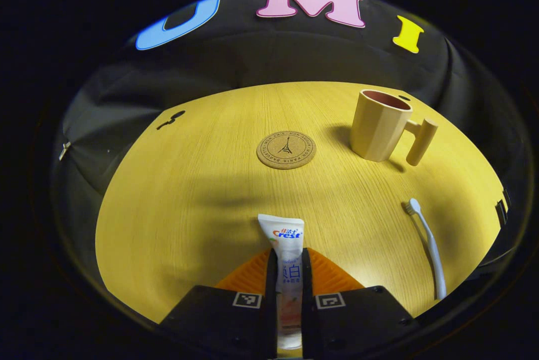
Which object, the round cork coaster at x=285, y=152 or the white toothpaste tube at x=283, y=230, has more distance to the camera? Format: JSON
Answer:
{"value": "round cork coaster"}
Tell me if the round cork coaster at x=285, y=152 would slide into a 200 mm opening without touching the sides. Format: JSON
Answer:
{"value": true}
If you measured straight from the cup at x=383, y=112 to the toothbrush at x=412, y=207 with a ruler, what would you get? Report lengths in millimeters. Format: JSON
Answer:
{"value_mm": 133}
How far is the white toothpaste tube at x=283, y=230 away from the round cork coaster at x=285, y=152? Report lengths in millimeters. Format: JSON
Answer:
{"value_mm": 131}
